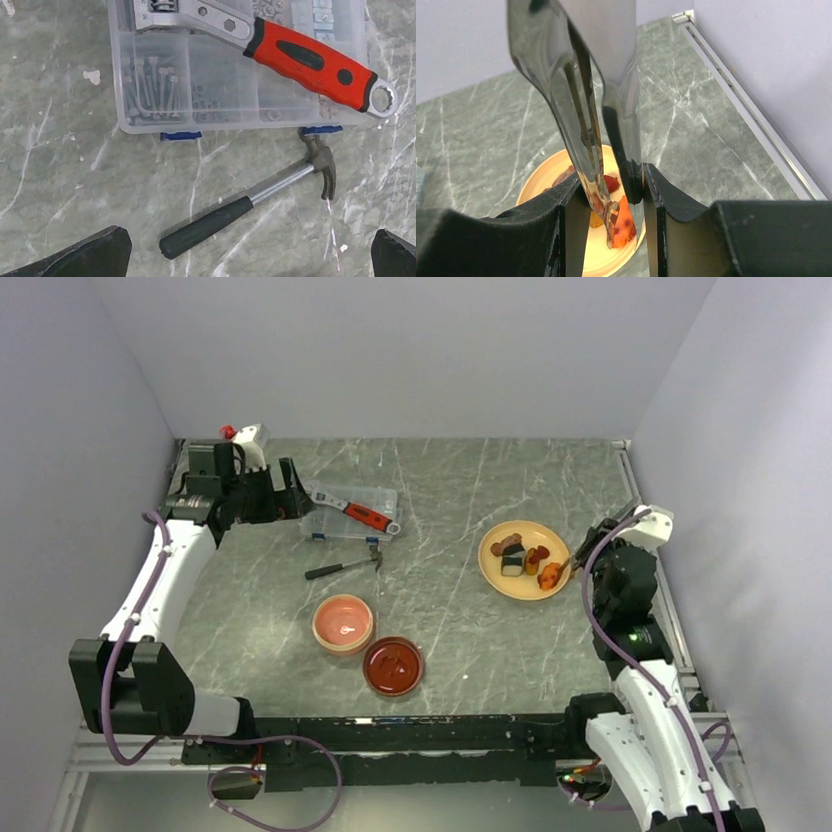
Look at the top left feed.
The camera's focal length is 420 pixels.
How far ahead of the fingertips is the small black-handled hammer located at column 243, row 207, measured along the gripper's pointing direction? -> 4.9 inches
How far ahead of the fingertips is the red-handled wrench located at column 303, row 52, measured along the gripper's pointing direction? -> 7.6 inches
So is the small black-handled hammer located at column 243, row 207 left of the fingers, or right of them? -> left
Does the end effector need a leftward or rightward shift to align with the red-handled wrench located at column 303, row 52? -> right
